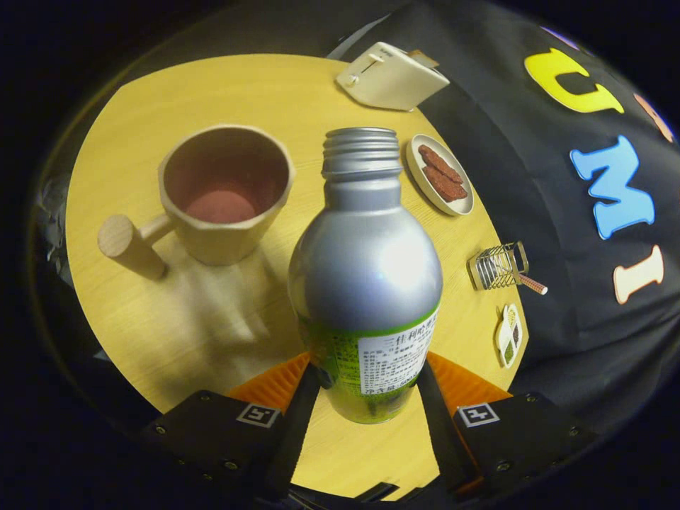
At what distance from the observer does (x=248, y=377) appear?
0.191 meters

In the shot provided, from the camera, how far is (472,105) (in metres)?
0.522

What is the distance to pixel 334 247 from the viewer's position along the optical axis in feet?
0.244

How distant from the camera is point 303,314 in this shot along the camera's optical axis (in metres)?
0.084

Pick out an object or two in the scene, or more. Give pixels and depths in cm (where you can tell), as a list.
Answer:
- wooden cup (224, 191): 20.6 cm
- silver bottle (366, 283): 7.0 cm
- table (146, 333)

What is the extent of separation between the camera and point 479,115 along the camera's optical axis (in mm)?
527

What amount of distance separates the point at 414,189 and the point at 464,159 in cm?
45.1

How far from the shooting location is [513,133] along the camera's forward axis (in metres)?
0.480

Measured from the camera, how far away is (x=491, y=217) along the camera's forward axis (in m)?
0.666

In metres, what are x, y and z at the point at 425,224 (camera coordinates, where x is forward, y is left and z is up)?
(0.370, -0.142, 0.060)

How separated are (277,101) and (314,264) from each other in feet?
1.394

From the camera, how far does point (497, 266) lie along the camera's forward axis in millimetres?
392

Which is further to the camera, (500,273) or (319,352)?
(500,273)

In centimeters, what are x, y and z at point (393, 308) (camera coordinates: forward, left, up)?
(7.1, -1.7, -2.0)

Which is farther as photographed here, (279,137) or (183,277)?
(279,137)

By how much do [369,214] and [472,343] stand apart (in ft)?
1.376

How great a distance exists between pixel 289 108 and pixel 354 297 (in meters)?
0.423

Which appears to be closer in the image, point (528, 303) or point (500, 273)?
point (500, 273)
